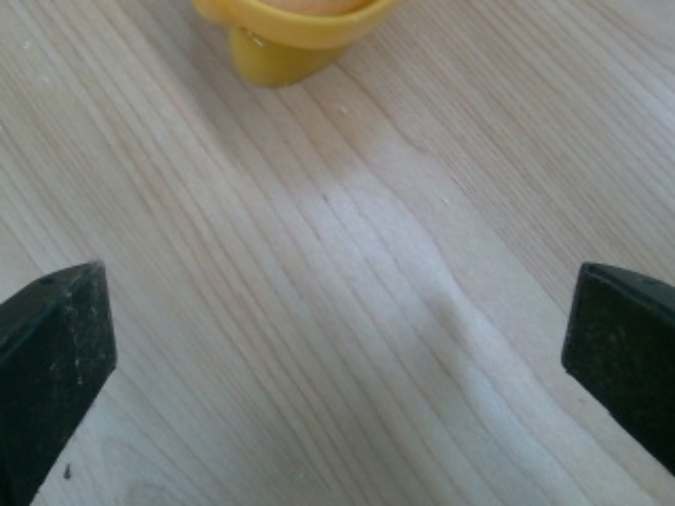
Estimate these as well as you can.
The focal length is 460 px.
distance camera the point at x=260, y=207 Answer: 14.3 centimetres
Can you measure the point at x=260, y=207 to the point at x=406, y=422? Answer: 7.8 centimetres
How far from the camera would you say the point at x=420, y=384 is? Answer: 13.7 centimetres
